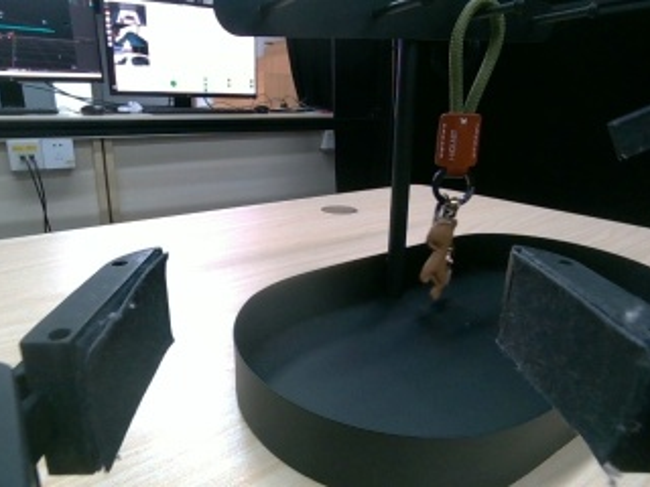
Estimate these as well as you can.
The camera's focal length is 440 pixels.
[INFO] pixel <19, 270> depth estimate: 0.35 metres.
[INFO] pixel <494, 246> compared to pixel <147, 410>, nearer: Pixel <147, 410>.
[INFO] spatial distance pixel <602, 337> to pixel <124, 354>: 0.08 metres.
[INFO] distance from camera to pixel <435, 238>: 0.29 metres.
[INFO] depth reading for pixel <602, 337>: 0.07 metres.
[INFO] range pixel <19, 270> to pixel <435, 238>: 0.34 metres.
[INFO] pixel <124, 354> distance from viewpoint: 0.08 metres.
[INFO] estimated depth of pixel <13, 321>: 0.27 metres.
